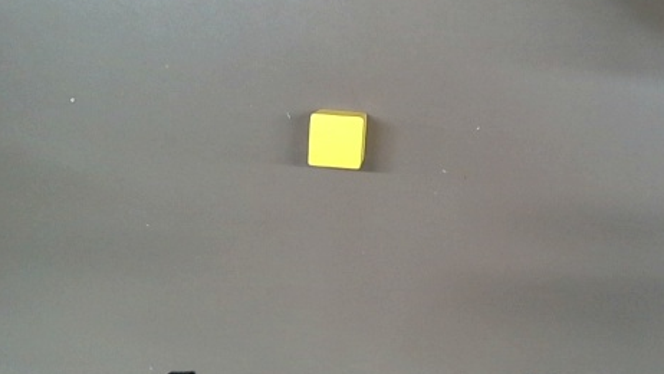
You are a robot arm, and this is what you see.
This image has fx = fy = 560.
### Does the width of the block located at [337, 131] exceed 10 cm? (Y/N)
N

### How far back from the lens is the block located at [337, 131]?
51.6 cm, roughly.

